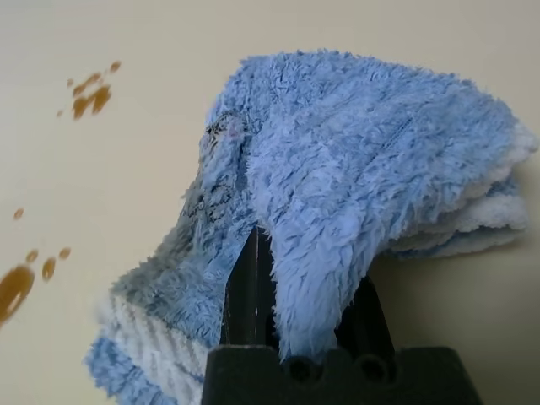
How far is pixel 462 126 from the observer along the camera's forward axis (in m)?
0.085

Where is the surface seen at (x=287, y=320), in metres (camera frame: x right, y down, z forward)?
(0.005, 0.025, 0.069)

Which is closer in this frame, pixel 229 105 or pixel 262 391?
pixel 262 391

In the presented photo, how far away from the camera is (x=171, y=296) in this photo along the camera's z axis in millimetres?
99

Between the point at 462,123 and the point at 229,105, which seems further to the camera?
the point at 229,105

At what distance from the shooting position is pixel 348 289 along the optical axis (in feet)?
0.236

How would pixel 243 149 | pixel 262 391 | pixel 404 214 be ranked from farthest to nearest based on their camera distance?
1. pixel 243 149
2. pixel 404 214
3. pixel 262 391

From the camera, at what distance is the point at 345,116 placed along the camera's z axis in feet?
0.306

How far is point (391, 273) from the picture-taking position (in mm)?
118

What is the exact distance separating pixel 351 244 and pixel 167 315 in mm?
58

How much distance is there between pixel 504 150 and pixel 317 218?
1.99 inches

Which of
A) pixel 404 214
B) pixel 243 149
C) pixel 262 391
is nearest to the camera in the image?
pixel 262 391

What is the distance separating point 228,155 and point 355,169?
0.152ft

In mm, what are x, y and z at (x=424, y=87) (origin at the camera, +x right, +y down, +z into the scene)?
(45, -33, 94)

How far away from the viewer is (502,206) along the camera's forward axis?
88 mm

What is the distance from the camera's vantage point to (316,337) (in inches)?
2.64

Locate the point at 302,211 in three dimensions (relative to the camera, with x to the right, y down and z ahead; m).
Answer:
(0.009, 0.002, 0.078)

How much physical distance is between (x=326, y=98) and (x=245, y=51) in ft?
0.401

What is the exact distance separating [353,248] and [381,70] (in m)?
0.060

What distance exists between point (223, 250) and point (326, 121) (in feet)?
0.167

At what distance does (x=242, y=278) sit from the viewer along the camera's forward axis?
0.287 feet

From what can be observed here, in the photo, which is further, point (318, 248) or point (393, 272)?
point (393, 272)

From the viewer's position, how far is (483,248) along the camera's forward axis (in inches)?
4.17
